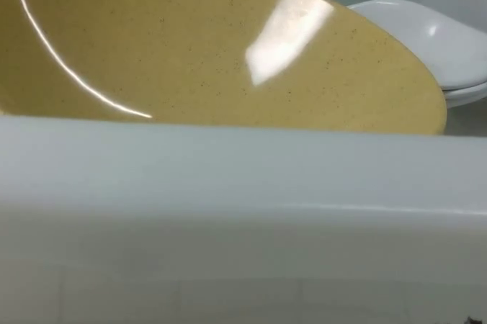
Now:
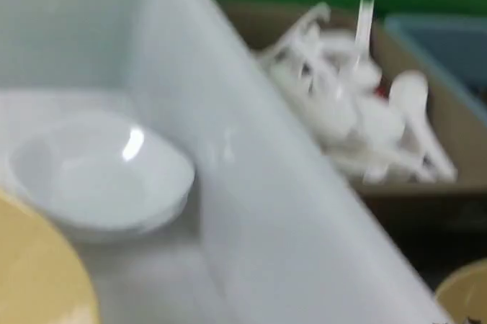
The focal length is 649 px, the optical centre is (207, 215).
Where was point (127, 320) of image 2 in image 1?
hidden
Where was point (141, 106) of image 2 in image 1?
[436, 5]
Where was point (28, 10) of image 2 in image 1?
out of view
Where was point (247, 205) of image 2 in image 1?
out of view
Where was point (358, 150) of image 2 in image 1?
out of view
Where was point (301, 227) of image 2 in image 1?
out of view
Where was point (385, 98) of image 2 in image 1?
out of view
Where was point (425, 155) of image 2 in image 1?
out of view
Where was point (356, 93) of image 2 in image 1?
out of view
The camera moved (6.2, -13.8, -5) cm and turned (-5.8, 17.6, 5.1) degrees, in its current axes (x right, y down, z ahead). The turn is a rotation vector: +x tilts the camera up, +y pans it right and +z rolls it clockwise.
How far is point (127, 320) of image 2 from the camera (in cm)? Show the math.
In image 1: hidden, so can't triangulate
Depth: about 45.1 cm
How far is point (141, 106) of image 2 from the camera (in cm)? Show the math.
In image 1: (436, 5)
Lens distortion: small
Without the rotation = (436, 5) rotated by (5.8, -17.6, -5.1) degrees = (211, -68)
Parallax in y = -68 - 106 = -174 px
Pixels from centre = -68 - 215 = -283 px
Depth = (focal length * move down - pixels from centre * move ahead) / parallax = (649 * (-13.8) - (-283) * (-5)) / (-174) = (-8956.2 - 1415) / (-174) = -10371.2 / (-174) = 59.6 cm
